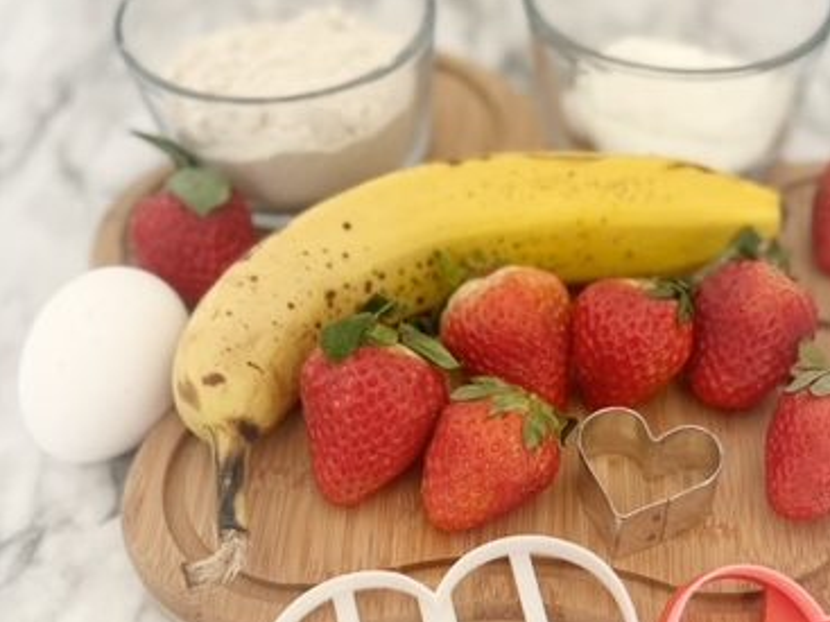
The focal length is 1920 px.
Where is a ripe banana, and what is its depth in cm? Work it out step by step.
Position in the image: (410, 270)
Endpoints: (175, 383), (767, 188)
Size in the image = sqrt((767 - 175)^2 + (383 - 188)^2) = 623 px
True size: about 17.4 cm
Distance from the camera = focal length * true size / size in the image = 1920 * 17.4 / 623 = 53.6 cm
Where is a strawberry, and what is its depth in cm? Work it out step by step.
Position in the image: (369, 403)
Endpoints: (342, 505), (387, 304)
Size in the image = sqrt((387 - 342)^2 + (505 - 304)^2) = 206 px
True size: about 5.3 cm
Distance from the camera = focal length * true size / size in the image = 1920 * 5.3 / 206 = 49.4 cm
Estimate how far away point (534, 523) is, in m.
0.509
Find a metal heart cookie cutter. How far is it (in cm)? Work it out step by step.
Position in the image: (652, 467)
Endpoints: (575, 442), (711, 503)
Size in the image = sqrt((711 - 575)^2 + (503 - 442)^2) = 149 px
True size: about 3.9 cm
Distance from the camera = focal length * true size / size in the image = 1920 * 3.9 / 149 = 50.3 cm
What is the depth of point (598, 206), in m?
0.541
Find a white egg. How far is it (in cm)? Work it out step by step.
Position in the image: (100, 363)
Endpoints: (57, 458), (141, 272)
Size in the image = sqrt((141 - 57)^2 + (458 - 272)^2) = 204 px
True size: about 5.5 cm
Distance from the camera = focal length * true size / size in the image = 1920 * 5.5 / 204 = 51.8 cm
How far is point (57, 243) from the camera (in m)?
0.610
